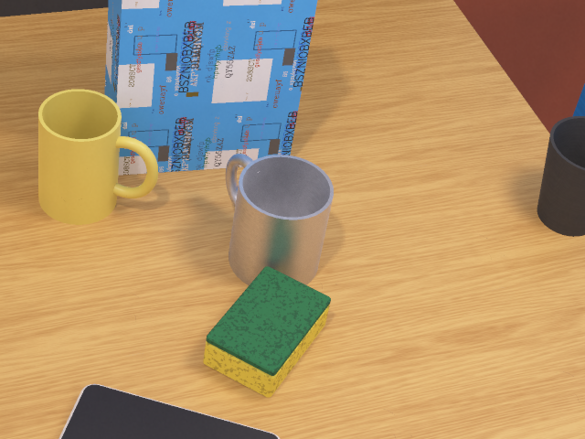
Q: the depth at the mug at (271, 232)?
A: 102.7 centimetres
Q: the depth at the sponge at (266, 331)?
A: 99.7 centimetres
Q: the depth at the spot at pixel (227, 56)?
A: 108.6 centimetres
